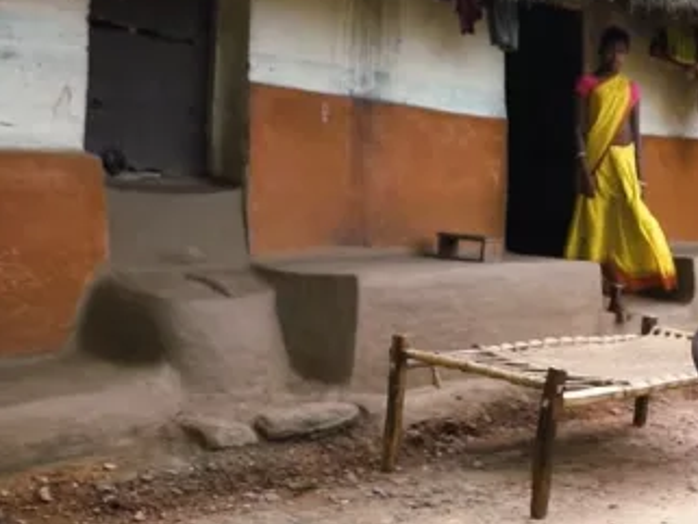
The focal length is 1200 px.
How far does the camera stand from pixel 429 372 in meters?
6.07

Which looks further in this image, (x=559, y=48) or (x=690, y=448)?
(x=559, y=48)

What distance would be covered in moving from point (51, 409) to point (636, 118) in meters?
3.91

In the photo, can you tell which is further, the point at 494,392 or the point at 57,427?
the point at 494,392

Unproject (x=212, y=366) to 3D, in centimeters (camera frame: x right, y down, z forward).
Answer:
(-55, 44, 547)

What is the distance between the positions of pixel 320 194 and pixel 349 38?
864 millimetres

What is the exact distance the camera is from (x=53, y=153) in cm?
544

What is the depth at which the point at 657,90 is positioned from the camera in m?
8.52

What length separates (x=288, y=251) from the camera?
6.31m

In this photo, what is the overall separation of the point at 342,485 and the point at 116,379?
101 centimetres

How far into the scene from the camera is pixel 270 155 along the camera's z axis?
6221 millimetres

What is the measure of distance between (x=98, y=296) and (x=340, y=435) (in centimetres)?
119

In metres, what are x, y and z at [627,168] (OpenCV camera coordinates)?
(1.69, -0.57, 7.13)

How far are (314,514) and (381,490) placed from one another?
400 millimetres

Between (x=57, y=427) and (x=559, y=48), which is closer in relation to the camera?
(x=57, y=427)

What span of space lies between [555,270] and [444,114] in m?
1.16

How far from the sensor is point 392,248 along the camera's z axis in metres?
6.74

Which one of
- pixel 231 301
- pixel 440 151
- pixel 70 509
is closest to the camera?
pixel 70 509

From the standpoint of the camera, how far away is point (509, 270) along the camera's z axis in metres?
6.40

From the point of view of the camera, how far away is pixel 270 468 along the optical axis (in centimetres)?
523

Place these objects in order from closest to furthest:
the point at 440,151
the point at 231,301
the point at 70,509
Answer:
the point at 70,509 < the point at 231,301 < the point at 440,151

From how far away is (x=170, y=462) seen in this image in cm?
508

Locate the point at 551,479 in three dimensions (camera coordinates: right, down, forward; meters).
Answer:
(0.84, 0.90, 4.93)
